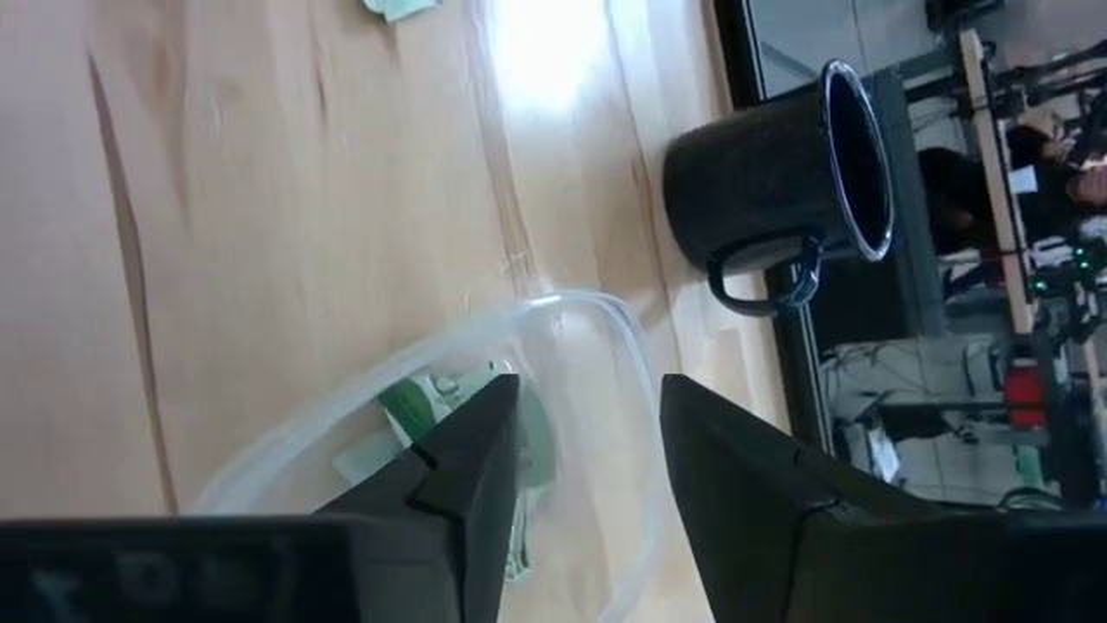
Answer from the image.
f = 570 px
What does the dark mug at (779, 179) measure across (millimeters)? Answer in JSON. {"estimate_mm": 86}
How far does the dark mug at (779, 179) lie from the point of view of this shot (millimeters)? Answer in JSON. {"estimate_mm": 264}
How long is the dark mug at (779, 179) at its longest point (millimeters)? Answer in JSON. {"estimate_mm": 131}
